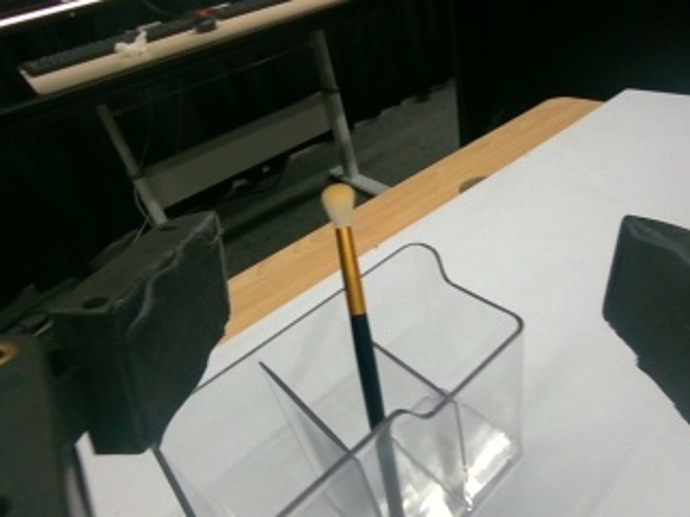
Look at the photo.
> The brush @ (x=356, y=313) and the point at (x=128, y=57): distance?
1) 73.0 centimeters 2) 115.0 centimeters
2
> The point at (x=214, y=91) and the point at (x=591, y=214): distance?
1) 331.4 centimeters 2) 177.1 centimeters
2
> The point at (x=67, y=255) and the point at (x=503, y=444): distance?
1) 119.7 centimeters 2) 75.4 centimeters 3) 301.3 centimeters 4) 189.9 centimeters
4
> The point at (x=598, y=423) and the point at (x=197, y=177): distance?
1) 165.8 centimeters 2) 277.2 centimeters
1
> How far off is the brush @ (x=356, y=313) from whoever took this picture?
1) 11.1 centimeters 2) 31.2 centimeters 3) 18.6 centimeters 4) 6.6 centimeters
3
